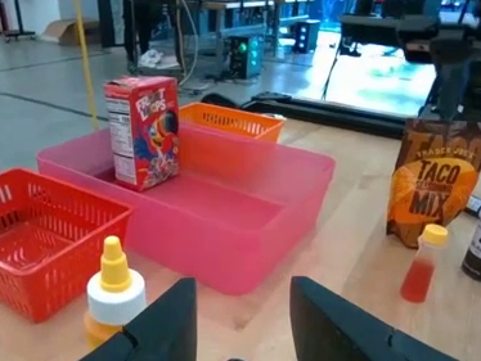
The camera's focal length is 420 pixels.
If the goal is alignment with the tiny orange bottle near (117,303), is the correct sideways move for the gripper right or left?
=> Left
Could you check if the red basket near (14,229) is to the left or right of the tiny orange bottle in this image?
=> Left
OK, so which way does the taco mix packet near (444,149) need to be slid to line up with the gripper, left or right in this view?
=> Left
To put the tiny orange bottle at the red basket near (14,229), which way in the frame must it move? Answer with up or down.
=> Up
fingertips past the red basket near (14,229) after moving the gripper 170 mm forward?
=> No
